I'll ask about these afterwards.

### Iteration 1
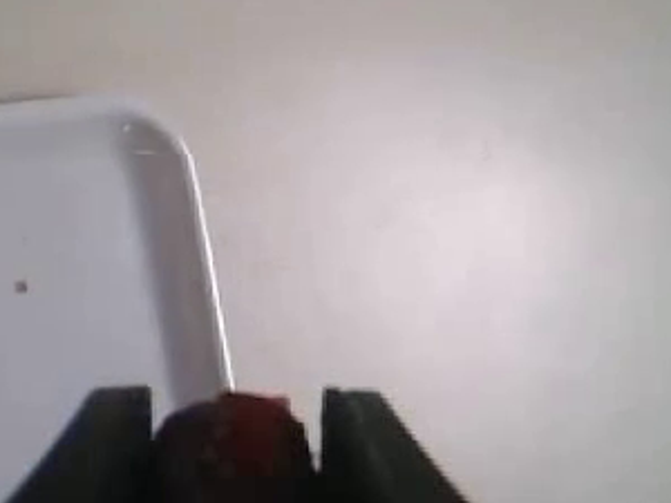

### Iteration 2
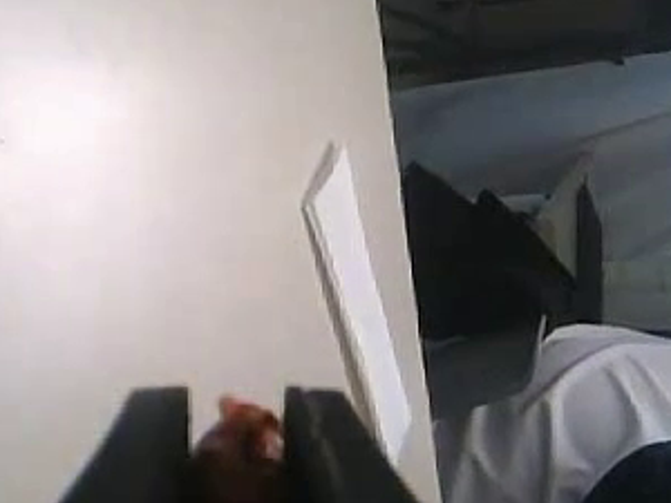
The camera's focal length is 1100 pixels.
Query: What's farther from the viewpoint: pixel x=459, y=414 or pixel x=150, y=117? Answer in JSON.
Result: {"estimate": "pixel x=459, y=414"}
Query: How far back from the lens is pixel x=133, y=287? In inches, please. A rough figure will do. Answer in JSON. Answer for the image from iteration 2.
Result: {"estimate_in": 17}
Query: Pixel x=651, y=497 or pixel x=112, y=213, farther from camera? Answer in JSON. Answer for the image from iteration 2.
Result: {"estimate": "pixel x=651, y=497"}
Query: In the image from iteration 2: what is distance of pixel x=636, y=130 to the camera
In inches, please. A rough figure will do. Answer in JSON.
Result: {"estimate_in": 79}
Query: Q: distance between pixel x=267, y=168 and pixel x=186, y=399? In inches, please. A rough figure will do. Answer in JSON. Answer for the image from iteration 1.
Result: {"estimate_in": 4}
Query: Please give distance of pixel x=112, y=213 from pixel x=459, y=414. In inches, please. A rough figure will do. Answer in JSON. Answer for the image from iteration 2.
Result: {"estimate_in": 31}
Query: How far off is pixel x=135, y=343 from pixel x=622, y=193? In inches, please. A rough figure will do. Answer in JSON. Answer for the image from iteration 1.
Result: {"estimate_in": 13}
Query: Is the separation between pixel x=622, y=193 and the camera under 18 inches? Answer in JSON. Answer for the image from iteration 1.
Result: {"estimate": false}
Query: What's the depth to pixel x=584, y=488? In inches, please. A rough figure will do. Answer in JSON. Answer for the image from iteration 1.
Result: {"estimate_in": 21}
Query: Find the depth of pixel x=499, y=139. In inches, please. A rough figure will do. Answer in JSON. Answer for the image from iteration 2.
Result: {"estimate_in": 82}
